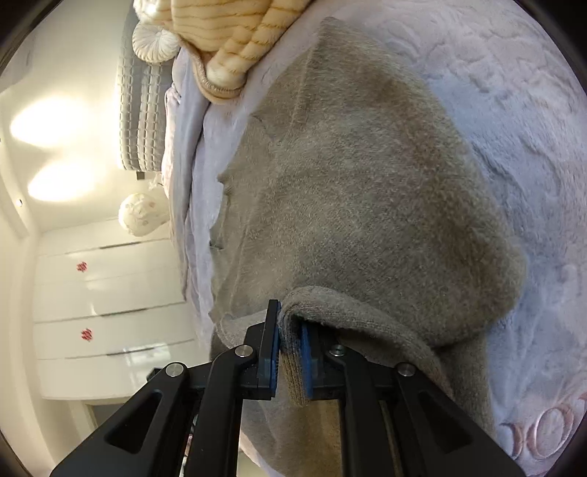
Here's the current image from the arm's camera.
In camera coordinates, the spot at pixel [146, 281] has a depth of 1.74 m.
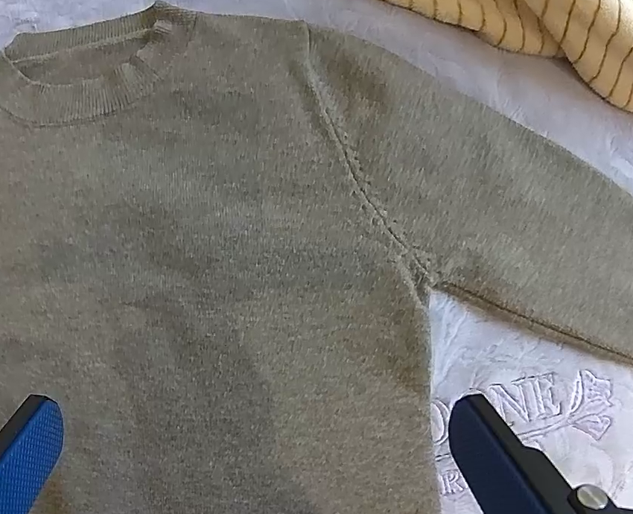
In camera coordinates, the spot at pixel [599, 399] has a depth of 0.25 m.
